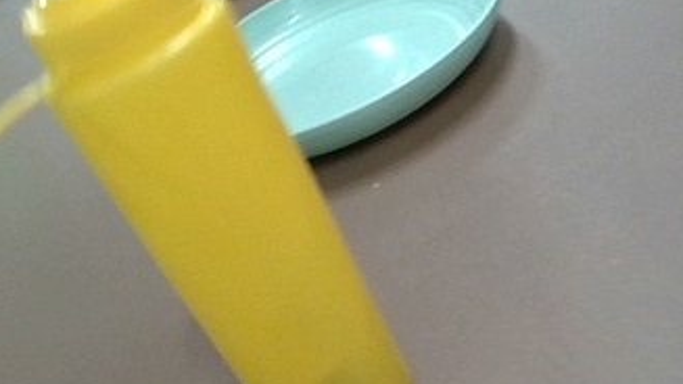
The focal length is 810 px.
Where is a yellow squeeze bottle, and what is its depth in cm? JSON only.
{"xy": [168, 111], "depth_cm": 17.0}
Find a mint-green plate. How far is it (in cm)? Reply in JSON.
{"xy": [358, 46], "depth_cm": 46.1}
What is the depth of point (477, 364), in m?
0.26
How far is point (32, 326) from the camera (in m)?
0.39
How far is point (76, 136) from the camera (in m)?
0.18
